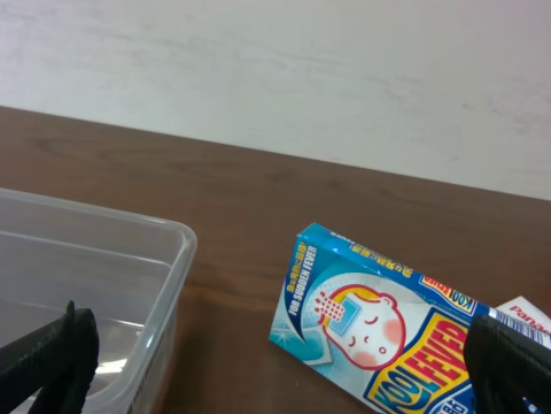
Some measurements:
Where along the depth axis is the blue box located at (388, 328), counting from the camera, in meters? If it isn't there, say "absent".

Around 0.233 meters.

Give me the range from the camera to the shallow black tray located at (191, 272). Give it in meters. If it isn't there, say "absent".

absent

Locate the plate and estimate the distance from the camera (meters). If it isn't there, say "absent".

absent

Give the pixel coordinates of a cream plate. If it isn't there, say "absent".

absent

